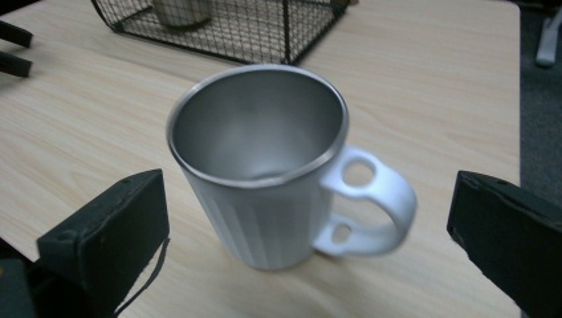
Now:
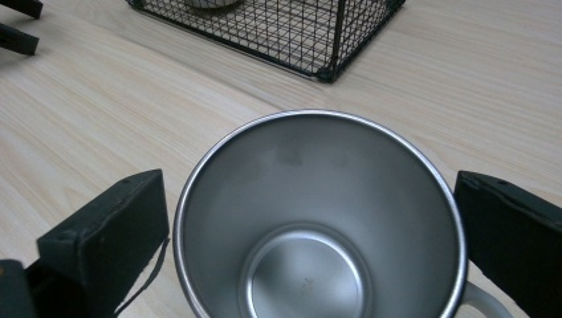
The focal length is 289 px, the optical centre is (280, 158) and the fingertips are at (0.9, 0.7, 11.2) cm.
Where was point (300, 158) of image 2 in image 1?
[255, 108]
